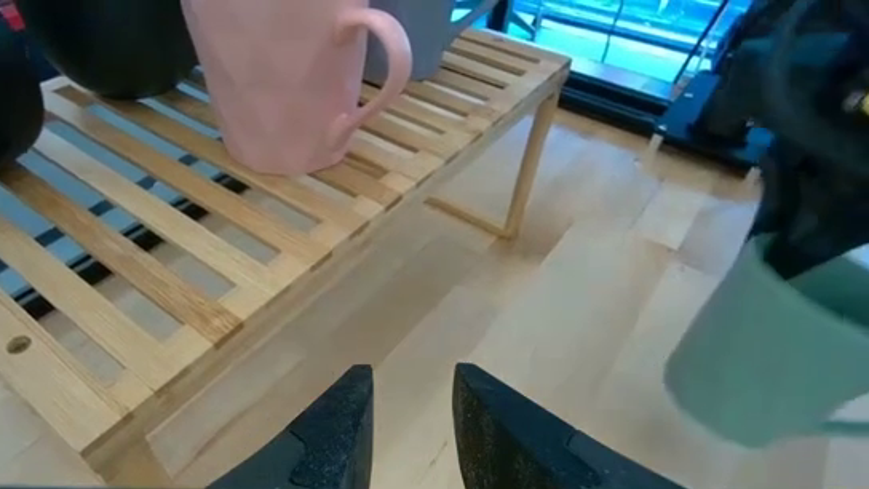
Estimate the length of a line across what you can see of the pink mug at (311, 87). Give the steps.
Actual size ≈ 9.4 cm
Edge pixels: (208, 87), (403, 87)
Size in the image = 403 − 208 = 195 px
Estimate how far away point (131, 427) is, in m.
0.179
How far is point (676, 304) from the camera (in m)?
0.440
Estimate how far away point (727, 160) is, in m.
0.575
